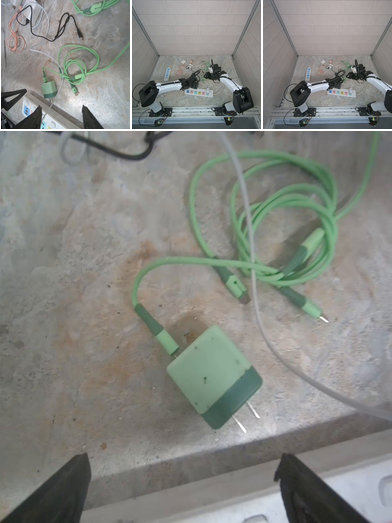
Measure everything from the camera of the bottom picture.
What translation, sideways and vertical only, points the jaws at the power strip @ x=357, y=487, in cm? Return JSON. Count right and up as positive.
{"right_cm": 10.0, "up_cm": -3.9}
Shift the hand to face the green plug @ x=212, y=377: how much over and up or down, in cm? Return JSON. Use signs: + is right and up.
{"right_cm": 1.7, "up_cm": 1.2}
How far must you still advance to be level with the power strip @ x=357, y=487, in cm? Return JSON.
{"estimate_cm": 1.4}
